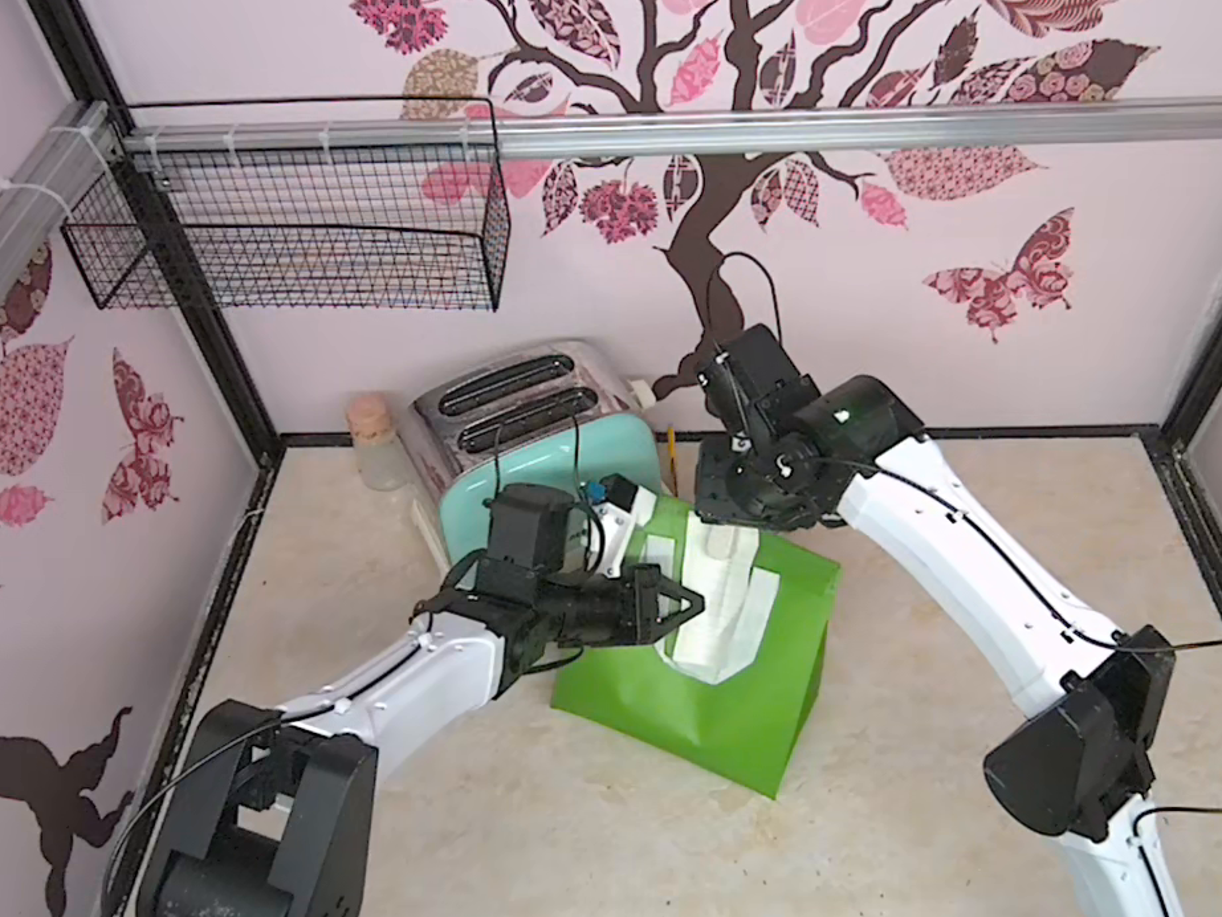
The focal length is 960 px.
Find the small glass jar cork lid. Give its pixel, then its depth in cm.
(374, 416), 110.5 cm
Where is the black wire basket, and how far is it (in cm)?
(154, 229), 97.8 cm
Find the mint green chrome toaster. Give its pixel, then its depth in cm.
(561, 412), 100.4 cm
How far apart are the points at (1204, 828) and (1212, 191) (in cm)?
67.3
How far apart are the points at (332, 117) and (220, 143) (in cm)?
10.5
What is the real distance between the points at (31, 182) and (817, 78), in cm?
70.2
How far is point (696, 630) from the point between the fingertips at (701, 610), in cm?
1.9
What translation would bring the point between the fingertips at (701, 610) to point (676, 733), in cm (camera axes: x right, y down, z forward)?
-2.3, 11.7, 1.7
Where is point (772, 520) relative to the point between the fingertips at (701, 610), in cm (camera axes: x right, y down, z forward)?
5.6, -8.2, -9.3
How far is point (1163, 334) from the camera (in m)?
1.19
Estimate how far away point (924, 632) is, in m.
1.05
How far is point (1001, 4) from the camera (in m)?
0.88
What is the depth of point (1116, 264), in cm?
112.1
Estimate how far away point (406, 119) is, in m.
0.94
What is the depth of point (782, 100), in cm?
94.6
